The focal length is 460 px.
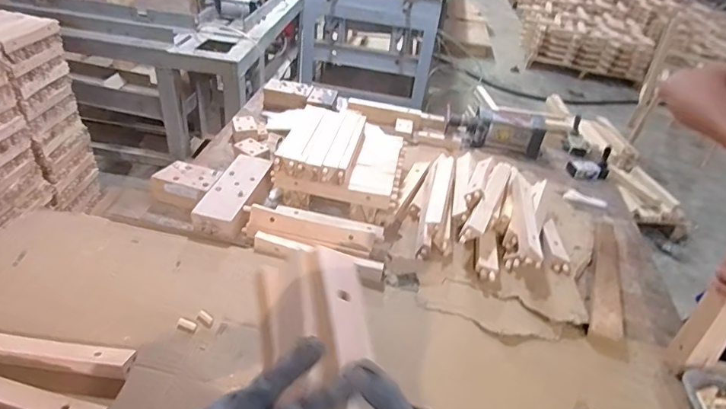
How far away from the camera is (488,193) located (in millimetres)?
980

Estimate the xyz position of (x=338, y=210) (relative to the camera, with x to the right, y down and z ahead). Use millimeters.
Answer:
(-57, 14, 1033)

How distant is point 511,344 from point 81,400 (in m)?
0.65

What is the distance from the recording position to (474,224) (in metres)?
0.90

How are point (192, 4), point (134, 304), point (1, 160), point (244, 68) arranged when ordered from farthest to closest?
point (192, 4), point (244, 68), point (1, 160), point (134, 304)

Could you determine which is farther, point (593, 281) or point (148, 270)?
point (593, 281)

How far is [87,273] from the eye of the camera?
77.3cm

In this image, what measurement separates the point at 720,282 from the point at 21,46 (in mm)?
1867

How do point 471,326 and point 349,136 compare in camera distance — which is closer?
point 471,326

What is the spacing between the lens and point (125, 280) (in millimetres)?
772

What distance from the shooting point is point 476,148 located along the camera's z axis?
4.290ft

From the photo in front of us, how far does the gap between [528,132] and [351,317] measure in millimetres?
1064

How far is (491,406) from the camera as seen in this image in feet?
2.27

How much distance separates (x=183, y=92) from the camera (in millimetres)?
2132

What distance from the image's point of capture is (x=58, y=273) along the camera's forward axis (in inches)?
30.05

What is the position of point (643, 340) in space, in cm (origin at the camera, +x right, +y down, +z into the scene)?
(50.5, 24.5, 84.2)

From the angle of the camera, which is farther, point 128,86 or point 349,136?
point 128,86

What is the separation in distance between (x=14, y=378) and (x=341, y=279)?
0.55m

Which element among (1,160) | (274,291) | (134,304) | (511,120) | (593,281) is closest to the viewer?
(274,291)

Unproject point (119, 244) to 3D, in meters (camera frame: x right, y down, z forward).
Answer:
(-0.453, 0.073, 0.832)

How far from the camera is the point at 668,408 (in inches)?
28.29

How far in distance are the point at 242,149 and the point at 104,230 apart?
0.37 meters

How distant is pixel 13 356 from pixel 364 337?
1.870ft
